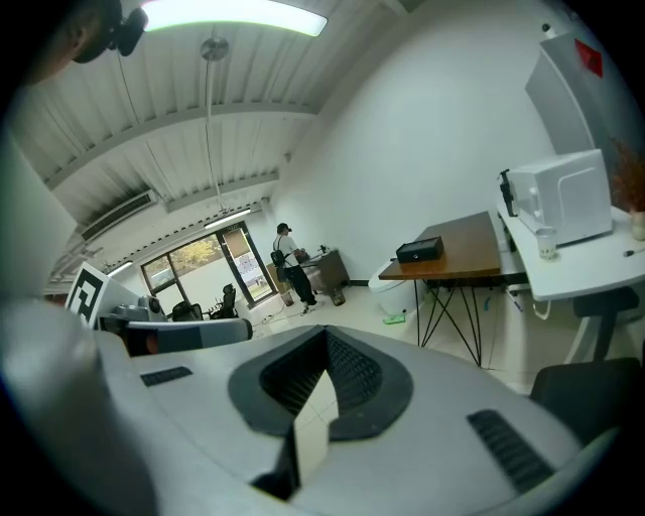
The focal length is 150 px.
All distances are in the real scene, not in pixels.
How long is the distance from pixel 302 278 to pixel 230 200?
268.9cm

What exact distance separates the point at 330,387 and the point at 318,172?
261.0 cm

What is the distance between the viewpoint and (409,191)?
1341 mm

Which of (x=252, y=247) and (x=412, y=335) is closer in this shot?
(x=412, y=335)

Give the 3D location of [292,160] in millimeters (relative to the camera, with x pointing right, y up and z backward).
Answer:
(-601, 1720, -2501)

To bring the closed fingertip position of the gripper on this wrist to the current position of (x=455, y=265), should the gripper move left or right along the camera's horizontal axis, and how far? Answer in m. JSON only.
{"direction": "right", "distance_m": 0.549}

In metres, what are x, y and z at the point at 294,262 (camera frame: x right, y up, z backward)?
(-0.499, -0.124, -2.432)

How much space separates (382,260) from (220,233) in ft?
13.743

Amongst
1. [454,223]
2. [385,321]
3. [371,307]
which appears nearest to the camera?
[454,223]

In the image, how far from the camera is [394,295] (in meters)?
1.314

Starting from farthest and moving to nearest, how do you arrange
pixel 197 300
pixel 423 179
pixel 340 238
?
pixel 197 300, pixel 340 238, pixel 423 179

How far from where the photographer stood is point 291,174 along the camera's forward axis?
106.93 inches

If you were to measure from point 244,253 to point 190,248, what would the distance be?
1533 mm

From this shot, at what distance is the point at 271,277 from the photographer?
4.189 m

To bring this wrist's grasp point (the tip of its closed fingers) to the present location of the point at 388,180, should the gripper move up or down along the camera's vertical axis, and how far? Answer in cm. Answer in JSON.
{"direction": "up", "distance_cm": 83.6}

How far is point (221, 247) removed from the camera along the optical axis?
3.785m

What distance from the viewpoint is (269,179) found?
9.856 feet

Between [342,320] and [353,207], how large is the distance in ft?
4.906

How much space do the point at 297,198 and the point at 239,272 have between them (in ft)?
8.899

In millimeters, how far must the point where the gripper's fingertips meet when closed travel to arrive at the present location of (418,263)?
799

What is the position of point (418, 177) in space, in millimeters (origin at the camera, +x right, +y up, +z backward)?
(869, 720, -1211)

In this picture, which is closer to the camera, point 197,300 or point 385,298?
point 385,298

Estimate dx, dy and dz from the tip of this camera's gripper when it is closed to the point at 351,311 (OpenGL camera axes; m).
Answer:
(0.347, -0.708, -1.841)

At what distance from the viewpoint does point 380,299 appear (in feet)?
4.619

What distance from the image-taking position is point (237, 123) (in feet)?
4.610

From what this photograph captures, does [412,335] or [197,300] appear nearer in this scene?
[412,335]

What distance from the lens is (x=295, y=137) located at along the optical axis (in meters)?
2.163
